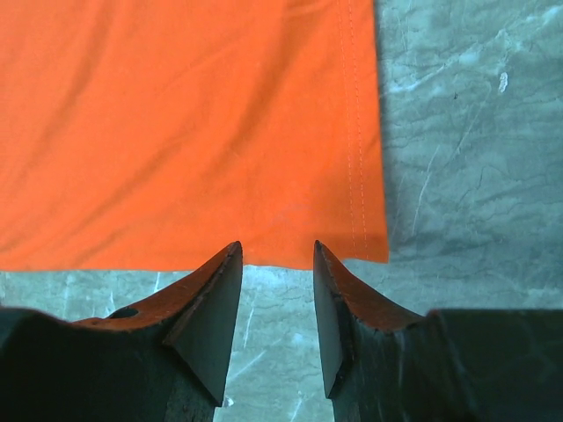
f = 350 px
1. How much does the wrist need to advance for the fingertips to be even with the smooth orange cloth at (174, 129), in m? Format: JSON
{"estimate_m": 0.098}
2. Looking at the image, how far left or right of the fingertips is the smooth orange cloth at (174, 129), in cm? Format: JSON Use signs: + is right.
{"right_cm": -6.8}
